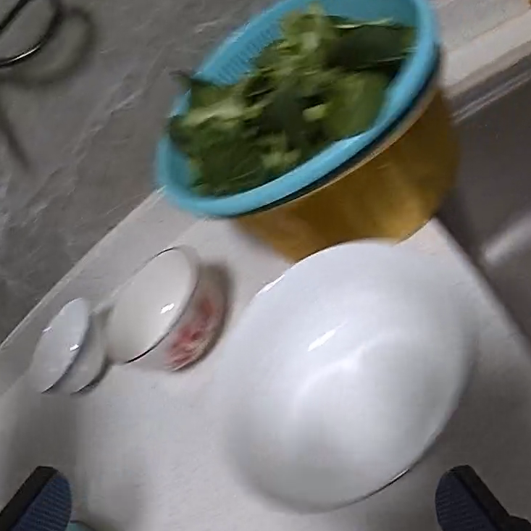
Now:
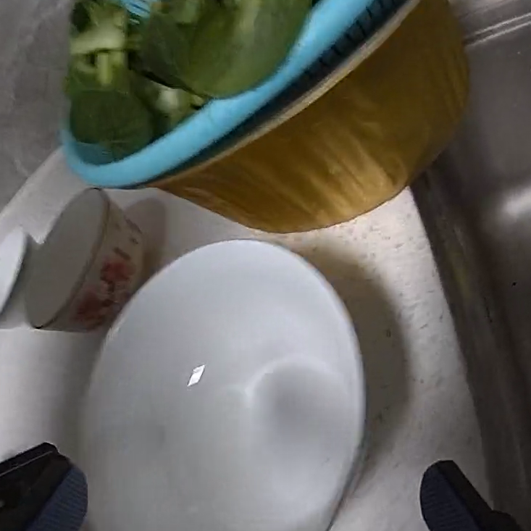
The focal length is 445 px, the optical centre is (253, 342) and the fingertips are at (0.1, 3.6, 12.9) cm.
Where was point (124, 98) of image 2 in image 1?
[246, 149]
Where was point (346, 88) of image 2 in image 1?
[402, 141]
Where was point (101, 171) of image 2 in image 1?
[219, 202]
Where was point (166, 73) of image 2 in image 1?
[279, 132]
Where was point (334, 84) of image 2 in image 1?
[395, 139]
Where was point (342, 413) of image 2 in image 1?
[442, 371]
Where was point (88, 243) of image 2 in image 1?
[184, 283]
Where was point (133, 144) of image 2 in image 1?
[251, 182]
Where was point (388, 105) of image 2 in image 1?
[422, 156]
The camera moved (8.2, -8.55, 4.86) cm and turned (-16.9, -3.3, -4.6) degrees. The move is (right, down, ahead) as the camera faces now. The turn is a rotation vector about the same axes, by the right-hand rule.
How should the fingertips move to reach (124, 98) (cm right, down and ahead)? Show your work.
Match in image 1: (246, 149)
Lens distortion: too large to triangulate
Estimated depth ≈ 16.8 cm
Right of the camera ≈ -5.6 cm
Down from the camera ≈ -10.7 cm
Offset = (right, down, depth) - fingertips = (-5.6, -10.7, 16.8) - (0.1, 3.6, 12.9) = (-5.7, -14.3, 3.9) cm
If I closed now, would that point be between the fingertips? no
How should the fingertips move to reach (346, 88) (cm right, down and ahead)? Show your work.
Match in image 1: (402, 141)
Lens distortion: too large to triangulate
Estimated depth ≈ 14.0 cm
Right of the camera ≈ 3.4 cm
Down from the camera ≈ -9.2 cm
Offset = (right, down, depth) - fingertips = (3.4, -9.2, 14.0) - (0.1, 3.6, 12.9) = (3.3, -12.8, 1.1) cm
If I closed now, would that point be between the fingertips? no
